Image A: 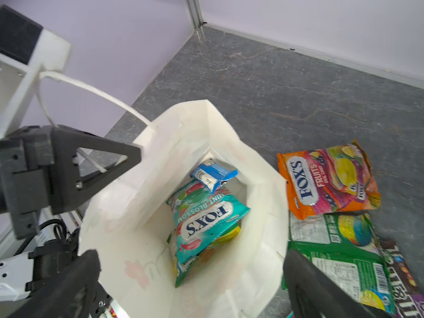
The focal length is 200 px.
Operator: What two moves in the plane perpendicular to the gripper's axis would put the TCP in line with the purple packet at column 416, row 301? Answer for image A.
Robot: 324 mm right and 221 mm down.
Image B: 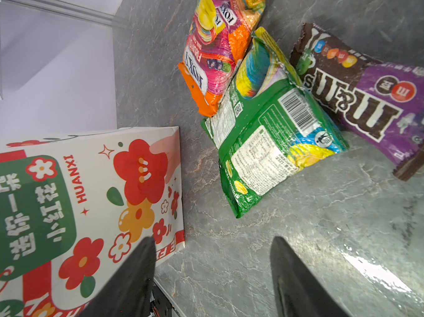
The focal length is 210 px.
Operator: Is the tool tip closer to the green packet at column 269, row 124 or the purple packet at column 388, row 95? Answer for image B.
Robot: The green packet.
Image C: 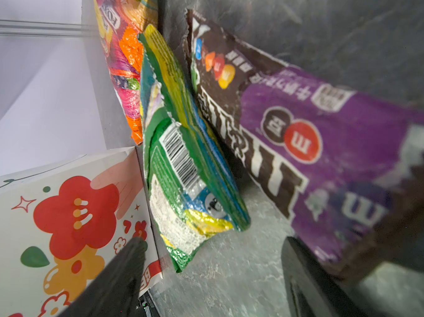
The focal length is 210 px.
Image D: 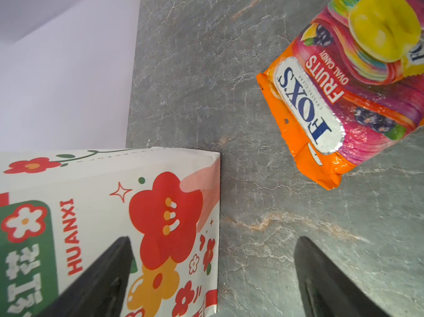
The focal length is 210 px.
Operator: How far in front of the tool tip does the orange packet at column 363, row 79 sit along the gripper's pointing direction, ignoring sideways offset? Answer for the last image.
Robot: 81 mm.
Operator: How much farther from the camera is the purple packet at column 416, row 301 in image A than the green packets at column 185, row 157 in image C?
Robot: 181 mm.
